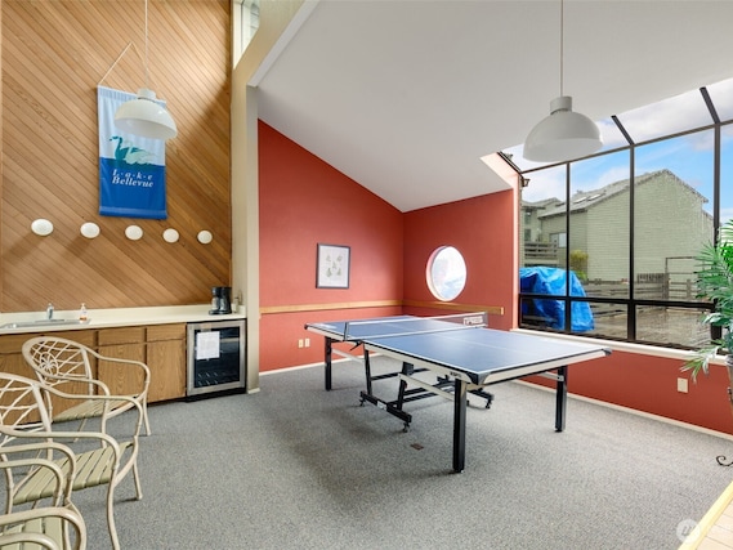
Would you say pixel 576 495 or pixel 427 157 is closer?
pixel 576 495

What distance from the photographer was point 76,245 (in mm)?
4084

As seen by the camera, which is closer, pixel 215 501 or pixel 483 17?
pixel 215 501

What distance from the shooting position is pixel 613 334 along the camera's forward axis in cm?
398

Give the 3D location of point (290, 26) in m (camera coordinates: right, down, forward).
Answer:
(-0.70, -2.31, 3.57)

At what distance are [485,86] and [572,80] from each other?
725 mm

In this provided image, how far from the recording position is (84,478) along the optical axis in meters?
1.76

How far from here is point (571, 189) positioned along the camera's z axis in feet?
14.3

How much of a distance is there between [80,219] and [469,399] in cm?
451

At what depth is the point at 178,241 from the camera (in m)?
4.58

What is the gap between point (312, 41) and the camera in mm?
3660

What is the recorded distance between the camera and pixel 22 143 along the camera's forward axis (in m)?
3.83

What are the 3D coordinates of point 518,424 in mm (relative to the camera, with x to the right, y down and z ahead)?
(1388, 1359, 3413)

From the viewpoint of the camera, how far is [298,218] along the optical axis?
548cm

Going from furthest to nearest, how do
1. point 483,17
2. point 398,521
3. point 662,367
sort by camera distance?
1. point 662,367
2. point 483,17
3. point 398,521

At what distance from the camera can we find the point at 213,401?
414 centimetres

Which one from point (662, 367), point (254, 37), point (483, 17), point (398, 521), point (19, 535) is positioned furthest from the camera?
point (254, 37)

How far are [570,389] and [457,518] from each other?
2672mm

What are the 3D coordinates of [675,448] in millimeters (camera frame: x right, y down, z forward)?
(2425, 1362, 2885)

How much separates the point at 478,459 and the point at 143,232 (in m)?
4.14

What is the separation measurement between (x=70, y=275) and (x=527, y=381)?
5.22m

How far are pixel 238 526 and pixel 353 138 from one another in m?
4.25

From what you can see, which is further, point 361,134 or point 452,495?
point 361,134
